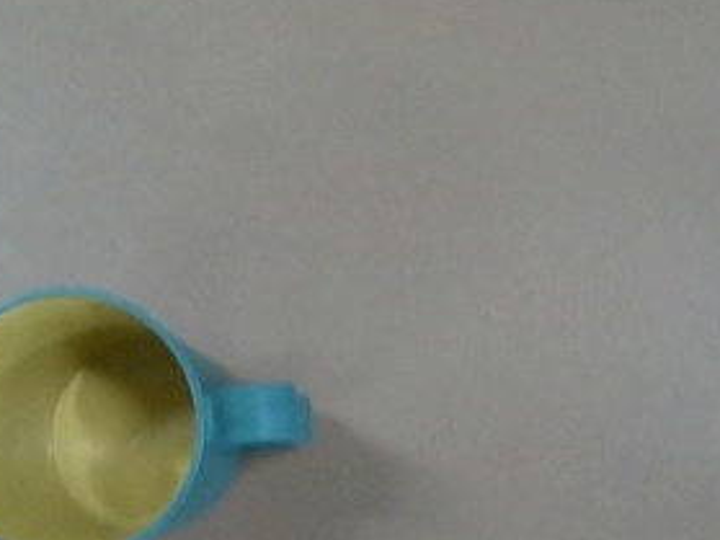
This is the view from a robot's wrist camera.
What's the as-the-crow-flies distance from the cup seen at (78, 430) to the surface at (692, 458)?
23.3cm
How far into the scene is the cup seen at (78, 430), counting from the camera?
38.0cm
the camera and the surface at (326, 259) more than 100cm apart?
no
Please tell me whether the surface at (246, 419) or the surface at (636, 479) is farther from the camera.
the surface at (636, 479)
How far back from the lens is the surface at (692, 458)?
37.0cm
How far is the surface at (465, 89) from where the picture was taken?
40.3cm
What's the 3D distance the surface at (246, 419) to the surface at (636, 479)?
15.9cm
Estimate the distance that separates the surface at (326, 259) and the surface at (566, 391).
10.5cm
